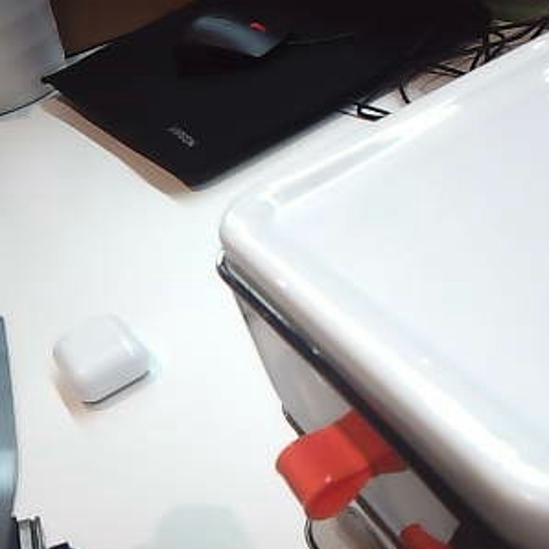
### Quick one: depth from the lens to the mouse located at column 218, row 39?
approximately 69.5 cm

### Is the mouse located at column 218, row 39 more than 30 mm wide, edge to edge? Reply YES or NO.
YES

